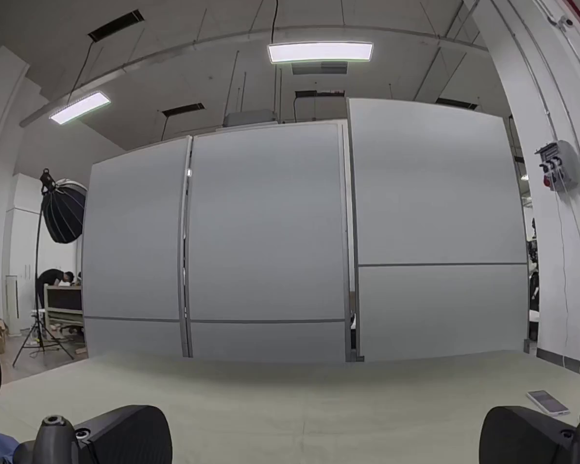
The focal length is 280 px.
(1) From the camera, how far is the point at (455, 307)?
Solution: Around 1.38 meters
(2) From the camera, how far is the point at (167, 190)?
Solution: Around 1.76 meters
(3) From the camera, how far is the point at (481, 171)?
Solution: Around 1.52 meters
(4) From the camera, how far is the point at (492, 346)?
Solution: Around 1.30 meters
(5) From the camera, how far is the point at (208, 285)?
Solution: Around 1.61 meters
